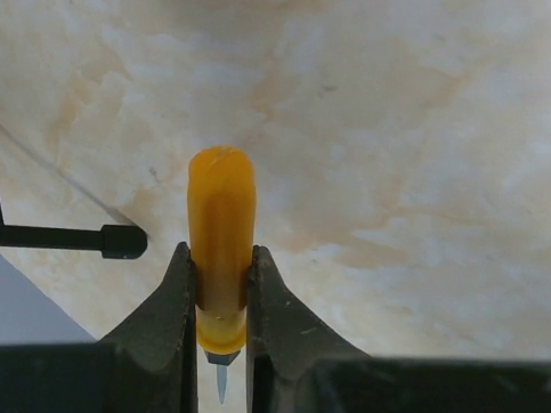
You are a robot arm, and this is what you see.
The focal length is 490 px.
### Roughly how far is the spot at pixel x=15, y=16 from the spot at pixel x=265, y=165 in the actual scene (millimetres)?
118 mm

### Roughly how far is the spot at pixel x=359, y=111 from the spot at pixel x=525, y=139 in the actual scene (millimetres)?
48 mm

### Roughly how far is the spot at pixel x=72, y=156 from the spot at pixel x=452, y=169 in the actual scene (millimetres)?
164 mm

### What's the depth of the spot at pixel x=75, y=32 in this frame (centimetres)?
18.1 cm

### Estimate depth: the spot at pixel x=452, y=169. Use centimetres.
16.1 cm

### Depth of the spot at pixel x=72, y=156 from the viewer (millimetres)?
224 mm

